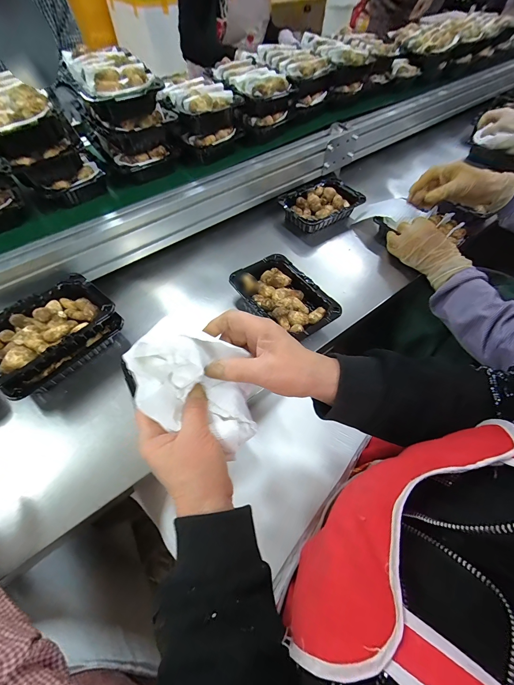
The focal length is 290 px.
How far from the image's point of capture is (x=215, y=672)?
0.636 feet

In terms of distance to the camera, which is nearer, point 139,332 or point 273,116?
point 139,332

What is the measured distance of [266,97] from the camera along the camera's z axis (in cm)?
57.1

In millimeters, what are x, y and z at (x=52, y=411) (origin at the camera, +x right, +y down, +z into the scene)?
(-309, 104, 441)

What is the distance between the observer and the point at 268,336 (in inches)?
11.28

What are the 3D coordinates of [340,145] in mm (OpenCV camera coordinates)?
(205, -486, 721)

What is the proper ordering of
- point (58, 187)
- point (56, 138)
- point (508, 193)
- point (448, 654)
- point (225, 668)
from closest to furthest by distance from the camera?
point (448, 654) < point (225, 668) < point (56, 138) < point (58, 187) < point (508, 193)

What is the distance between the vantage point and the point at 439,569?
0.552 feet

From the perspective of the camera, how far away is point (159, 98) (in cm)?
57.0

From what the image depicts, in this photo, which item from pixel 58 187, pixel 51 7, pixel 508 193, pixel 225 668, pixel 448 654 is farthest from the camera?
pixel 51 7

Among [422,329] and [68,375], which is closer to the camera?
[68,375]

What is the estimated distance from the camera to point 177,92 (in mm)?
533

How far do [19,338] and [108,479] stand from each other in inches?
9.39

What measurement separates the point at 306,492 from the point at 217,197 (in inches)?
21.89

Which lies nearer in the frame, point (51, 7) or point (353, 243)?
point (353, 243)

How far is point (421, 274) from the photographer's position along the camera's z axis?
1.932 ft

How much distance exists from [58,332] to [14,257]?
0.479 ft

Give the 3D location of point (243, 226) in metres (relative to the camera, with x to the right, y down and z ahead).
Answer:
(-0.030, -0.258, 0.650)

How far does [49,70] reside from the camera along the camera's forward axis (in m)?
0.859

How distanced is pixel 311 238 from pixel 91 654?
0.784 meters

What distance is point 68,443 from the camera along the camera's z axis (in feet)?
1.377

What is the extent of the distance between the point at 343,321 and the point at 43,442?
20.32 inches

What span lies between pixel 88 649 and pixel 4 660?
0.692 ft
